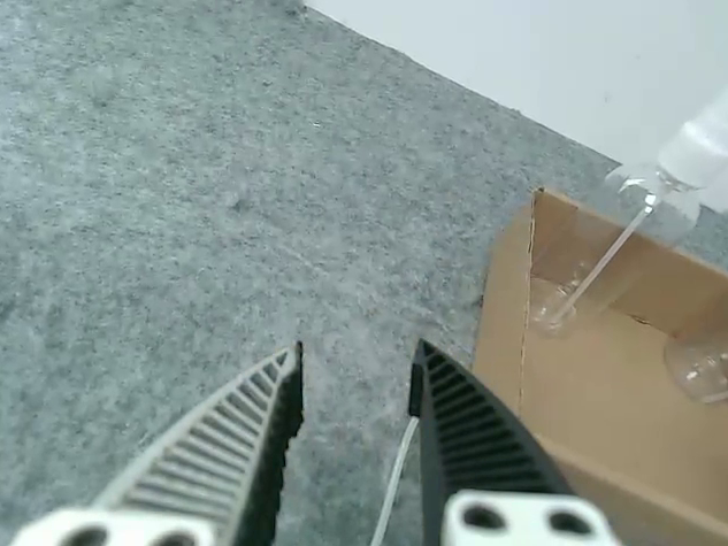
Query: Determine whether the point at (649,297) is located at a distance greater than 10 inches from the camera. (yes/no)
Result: yes
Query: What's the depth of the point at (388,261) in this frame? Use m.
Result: 0.300 meters, roughly.
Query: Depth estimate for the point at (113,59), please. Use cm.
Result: Estimated at 33.8 centimeters.
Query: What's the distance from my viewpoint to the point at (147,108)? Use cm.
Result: I'd say 31.9 centimeters.
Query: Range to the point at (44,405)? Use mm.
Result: Around 199 millimeters.
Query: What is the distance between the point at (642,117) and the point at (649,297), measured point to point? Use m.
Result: It comes to 0.242 meters.
